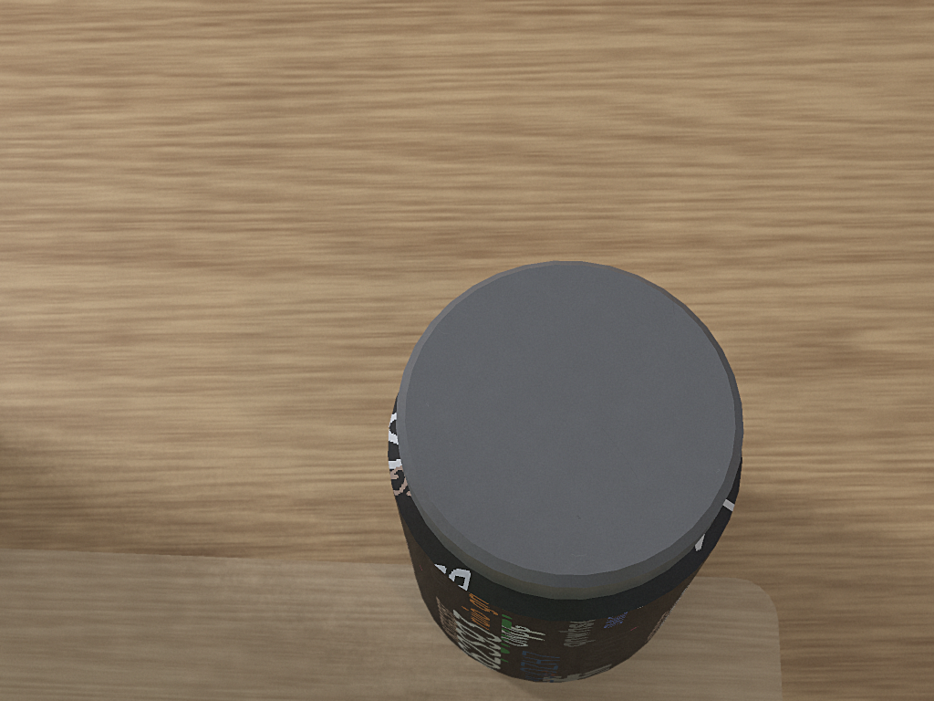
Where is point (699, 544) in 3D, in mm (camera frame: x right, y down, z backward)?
(48, 40, -255)

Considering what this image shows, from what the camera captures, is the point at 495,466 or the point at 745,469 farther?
the point at 745,469

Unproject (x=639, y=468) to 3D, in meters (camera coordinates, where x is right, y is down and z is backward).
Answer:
(0.034, 0.023, -0.244)

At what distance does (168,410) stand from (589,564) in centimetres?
17.8

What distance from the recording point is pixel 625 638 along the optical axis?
0.943 ft

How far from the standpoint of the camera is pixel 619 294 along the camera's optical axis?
259mm

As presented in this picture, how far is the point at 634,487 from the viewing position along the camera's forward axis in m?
0.24

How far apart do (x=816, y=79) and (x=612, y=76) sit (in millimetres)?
68

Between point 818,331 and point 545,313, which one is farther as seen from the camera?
point 818,331

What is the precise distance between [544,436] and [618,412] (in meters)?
0.02

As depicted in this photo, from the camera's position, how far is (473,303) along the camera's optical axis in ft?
0.85

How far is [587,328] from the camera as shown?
25.6 centimetres

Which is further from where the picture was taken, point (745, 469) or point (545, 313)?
point (745, 469)

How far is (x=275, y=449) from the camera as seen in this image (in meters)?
0.37

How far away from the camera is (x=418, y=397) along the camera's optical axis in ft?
0.82

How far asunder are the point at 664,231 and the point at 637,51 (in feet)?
0.23

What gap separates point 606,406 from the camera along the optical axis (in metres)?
0.25
